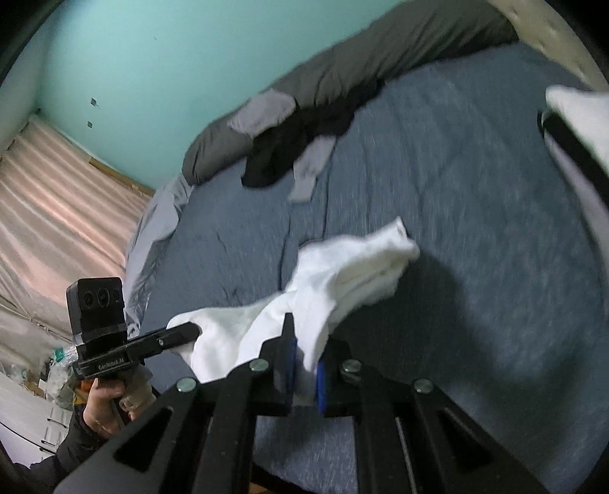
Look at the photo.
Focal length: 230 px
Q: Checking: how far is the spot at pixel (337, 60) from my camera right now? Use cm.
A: 63.2 cm.
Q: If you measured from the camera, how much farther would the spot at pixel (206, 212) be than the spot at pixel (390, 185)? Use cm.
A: 59.8 cm.
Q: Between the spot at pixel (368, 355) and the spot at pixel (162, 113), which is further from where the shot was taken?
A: The spot at pixel (162, 113).
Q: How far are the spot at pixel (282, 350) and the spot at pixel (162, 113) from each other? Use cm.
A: 165.5 cm.
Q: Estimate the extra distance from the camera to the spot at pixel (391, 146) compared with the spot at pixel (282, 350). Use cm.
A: 39.7 cm.
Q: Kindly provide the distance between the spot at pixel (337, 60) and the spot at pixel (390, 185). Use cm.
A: 62.0 cm.
